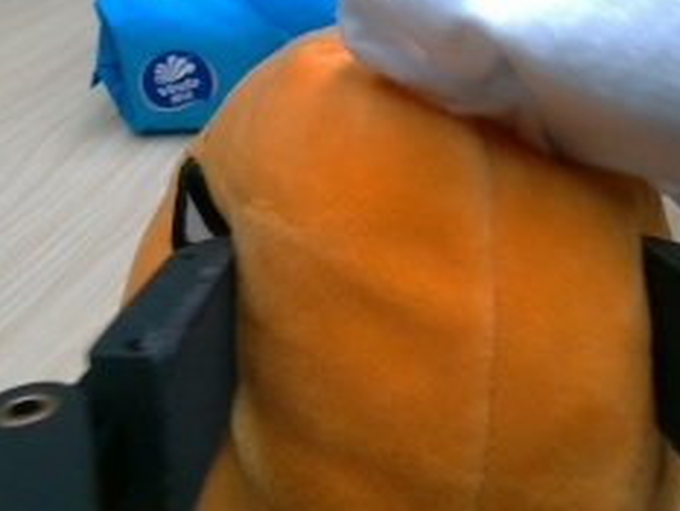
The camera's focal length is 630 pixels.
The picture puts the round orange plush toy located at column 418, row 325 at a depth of 7.3 centimeters.
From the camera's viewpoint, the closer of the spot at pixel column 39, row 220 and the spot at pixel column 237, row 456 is the spot at pixel column 237, row 456.
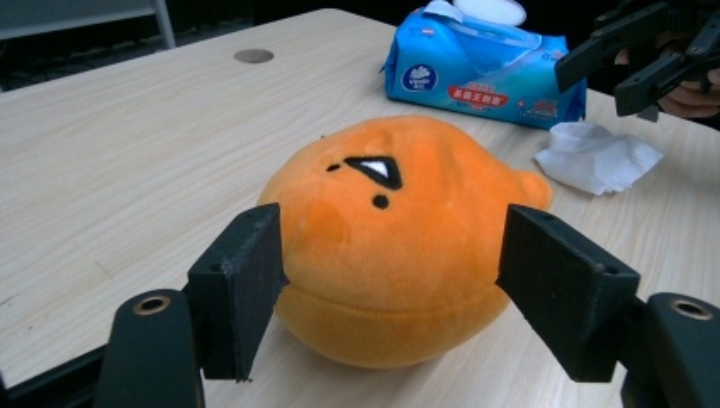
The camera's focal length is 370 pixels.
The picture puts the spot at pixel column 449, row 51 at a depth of 36.0 centimeters.
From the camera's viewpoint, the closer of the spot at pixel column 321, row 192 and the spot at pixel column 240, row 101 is the spot at pixel column 321, row 192.
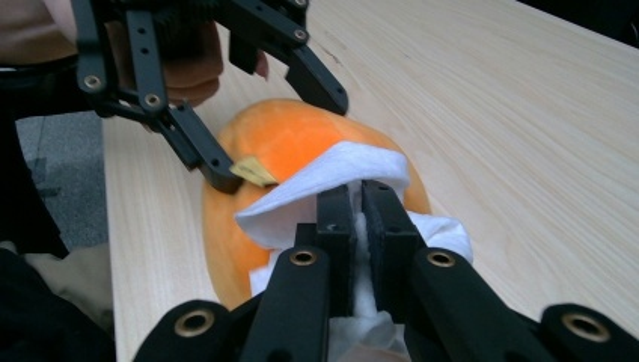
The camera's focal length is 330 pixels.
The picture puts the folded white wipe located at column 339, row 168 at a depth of 10.1 centimeters.
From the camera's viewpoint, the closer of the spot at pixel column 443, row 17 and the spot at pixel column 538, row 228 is the spot at pixel column 538, row 228.
